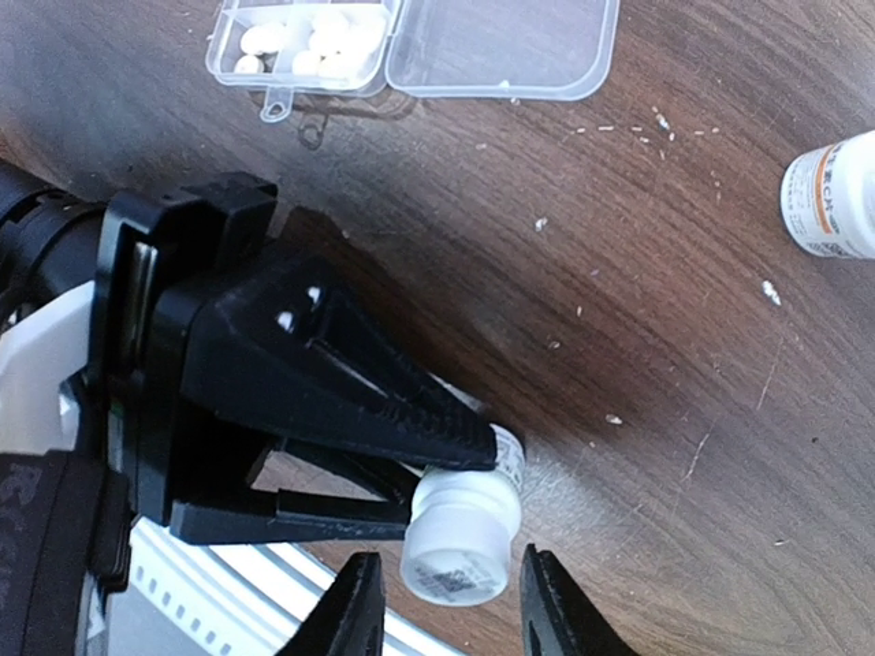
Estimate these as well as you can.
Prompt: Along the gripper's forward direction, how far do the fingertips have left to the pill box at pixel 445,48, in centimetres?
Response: 9.1 cm in the pointing direction.

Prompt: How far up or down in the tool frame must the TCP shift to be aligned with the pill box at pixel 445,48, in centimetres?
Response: Move 11.5 cm up.

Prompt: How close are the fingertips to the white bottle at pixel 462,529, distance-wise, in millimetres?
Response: Distance is 11 mm.

